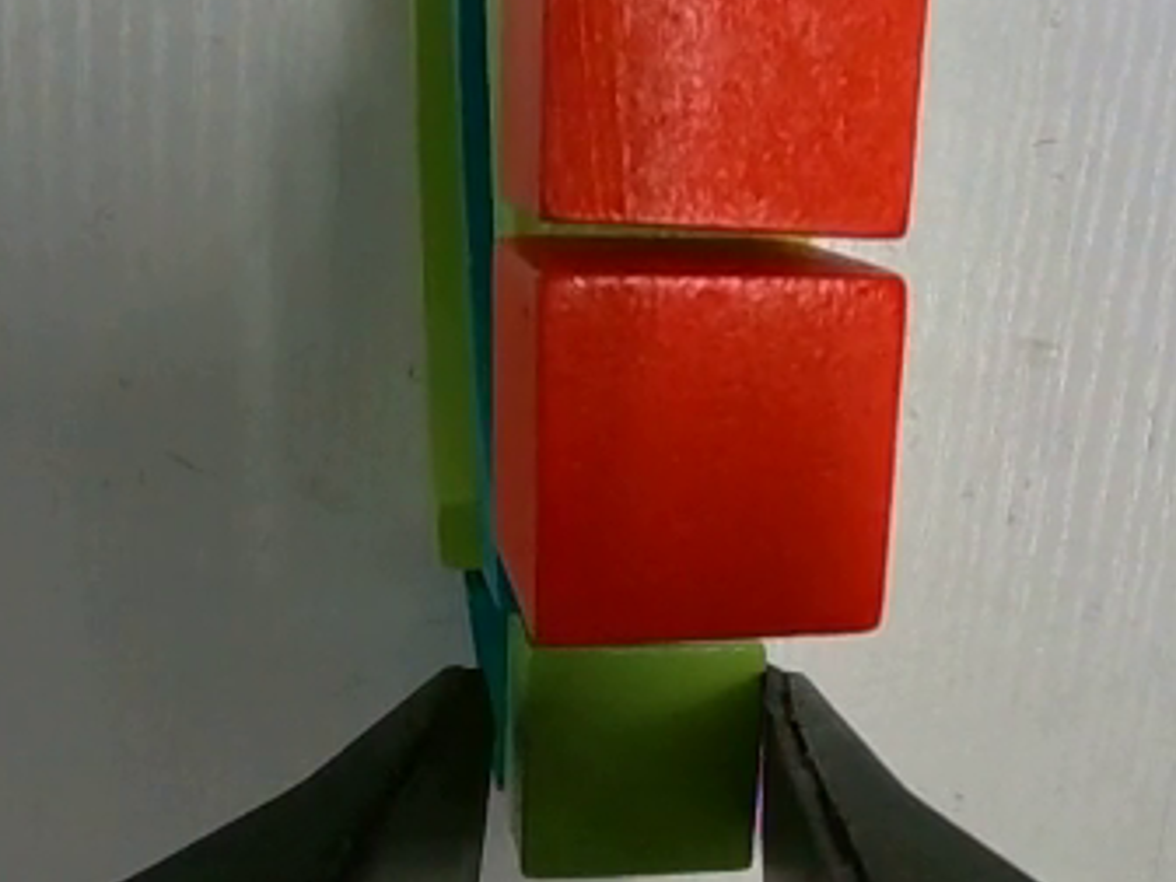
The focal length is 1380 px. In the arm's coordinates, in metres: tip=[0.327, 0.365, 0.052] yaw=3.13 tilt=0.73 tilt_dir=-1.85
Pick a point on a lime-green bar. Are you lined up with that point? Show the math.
Lime-green bar: at (638, 796)
Going straight down, the gripper lands at: (621, 705)
Gap right in the picture ~ -0.001 m
Gap up in the picture ~ -0.005 m
Picture right, in the arm's axes = (cos(yaw), sin(yaw)) = (cos(3.13), sin(3.13)) = (-1.000, 0.012)
Picture up, in the arm's axes = (-sin(yaw), cos(yaw)) = (-0.012, -1.000)
Move = gap right * picture right + gap up * picture up = -0.001 * (-1.000, 0.012) + (-0.005) * (-0.012, -1.000) = (0.001, 0.005) m
New position = tip + move = (0.327, 0.365) + (0.001, 0.005) = (0.328, 0.370) m
Distance to move = sqrt(0.001**2 + 0.005**2) = 0.005 m
Lined up (within 0.02 m)? 0.005 < 0.02, so yes
